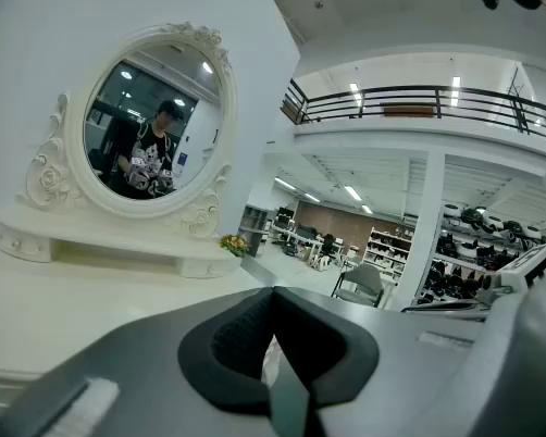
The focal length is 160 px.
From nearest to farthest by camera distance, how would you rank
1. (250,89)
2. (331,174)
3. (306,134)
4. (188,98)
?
(188,98), (250,89), (306,134), (331,174)

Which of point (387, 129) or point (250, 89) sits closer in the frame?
point (250, 89)

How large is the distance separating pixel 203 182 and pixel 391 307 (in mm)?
2234

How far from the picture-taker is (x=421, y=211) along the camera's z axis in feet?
5.344

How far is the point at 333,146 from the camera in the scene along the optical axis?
260.6cm

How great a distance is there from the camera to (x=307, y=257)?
495.2 cm

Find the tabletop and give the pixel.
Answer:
(58,310)

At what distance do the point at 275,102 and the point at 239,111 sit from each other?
25.9 centimetres

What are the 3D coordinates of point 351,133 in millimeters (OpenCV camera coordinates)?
(1334, -1429, 2392)

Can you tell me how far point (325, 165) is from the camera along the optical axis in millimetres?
3829

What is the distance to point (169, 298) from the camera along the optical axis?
367 mm

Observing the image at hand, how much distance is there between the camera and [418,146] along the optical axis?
1.677m

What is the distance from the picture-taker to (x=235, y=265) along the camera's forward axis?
0.680 m

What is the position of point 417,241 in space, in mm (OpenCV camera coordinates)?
(1710, 307, 1581)

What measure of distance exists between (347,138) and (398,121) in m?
0.864

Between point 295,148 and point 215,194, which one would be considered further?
point 295,148

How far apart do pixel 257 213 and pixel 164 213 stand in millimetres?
4056

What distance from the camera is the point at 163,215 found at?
1.638ft
